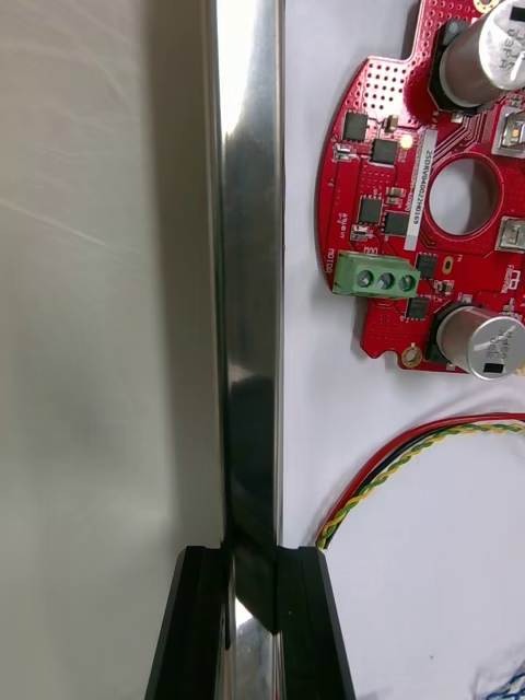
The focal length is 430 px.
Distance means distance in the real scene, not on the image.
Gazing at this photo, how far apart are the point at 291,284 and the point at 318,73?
0.166 feet

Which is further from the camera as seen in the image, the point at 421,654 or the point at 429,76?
the point at 421,654

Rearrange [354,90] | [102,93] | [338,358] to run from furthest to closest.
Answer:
[338,358] > [354,90] > [102,93]

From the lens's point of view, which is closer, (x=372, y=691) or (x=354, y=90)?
(x=354, y=90)

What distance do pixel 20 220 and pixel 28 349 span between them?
26 mm

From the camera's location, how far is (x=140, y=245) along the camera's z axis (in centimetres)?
9.3

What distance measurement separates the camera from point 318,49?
10.0 cm

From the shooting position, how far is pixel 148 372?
0.101 metres

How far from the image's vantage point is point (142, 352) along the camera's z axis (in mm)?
99

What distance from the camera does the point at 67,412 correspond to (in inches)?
3.85

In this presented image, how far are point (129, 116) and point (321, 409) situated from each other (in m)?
0.090

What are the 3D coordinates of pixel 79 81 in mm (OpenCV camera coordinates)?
(-33, -51, 81)

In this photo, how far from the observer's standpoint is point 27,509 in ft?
0.333

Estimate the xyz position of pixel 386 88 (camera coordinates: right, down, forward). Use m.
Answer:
(0.033, -0.064, 0.104)

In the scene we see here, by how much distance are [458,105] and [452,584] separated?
16.5 cm

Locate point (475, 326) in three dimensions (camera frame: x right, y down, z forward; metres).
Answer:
(0.056, -0.006, 0.109)

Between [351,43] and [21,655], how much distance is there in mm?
175

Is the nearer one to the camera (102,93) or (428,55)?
(102,93)

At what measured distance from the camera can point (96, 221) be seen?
3.49 inches

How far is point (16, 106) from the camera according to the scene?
0.079 metres

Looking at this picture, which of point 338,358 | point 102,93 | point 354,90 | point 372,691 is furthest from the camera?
point 372,691

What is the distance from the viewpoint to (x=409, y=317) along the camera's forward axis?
0.386ft

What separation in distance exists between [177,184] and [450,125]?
0.073 metres
